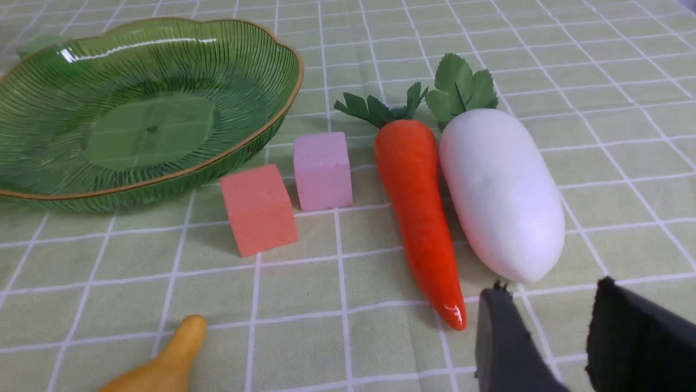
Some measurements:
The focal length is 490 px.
**Question:** For my lab report, what is the width of the white radish? Roughly is fine. Spell it out.
**Answer:** Sixty millimetres

**Question:** Depth reading at the carrot located at (404, 140)? Roughly is fine. Spell it out.
**Answer:** Three hundred thirty-three millimetres

**Question:** Depth reading at the white radish? Roughly is fine. Spell it out.
**Answer:** Two hundred seventy-three millimetres

